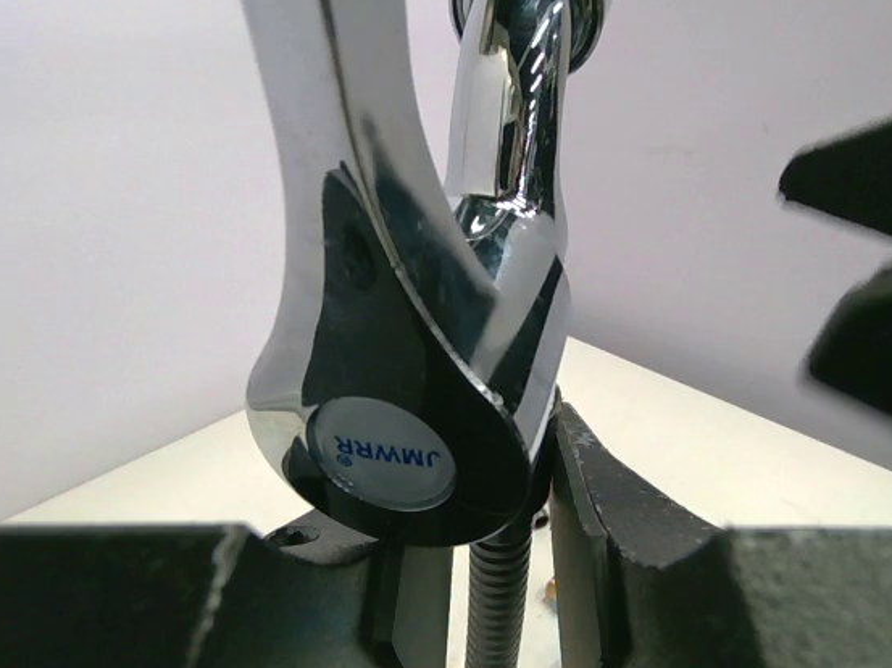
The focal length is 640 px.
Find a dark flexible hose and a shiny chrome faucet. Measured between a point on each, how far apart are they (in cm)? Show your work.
Dark flexible hose: pixel (499, 562), depth ≈ 12.5 cm
Shiny chrome faucet: pixel (402, 389), depth ≈ 7.1 cm
Offset across the image ≈ 3.9 cm
Depth offset = 12.5 - 7.1 = 5.4 cm
Total distance = √(offset across the image² + depth offset²) = √(3.9² + 5.4²) = 6.7 cm
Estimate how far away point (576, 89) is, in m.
0.863
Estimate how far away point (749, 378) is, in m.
0.851
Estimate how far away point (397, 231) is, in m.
0.064
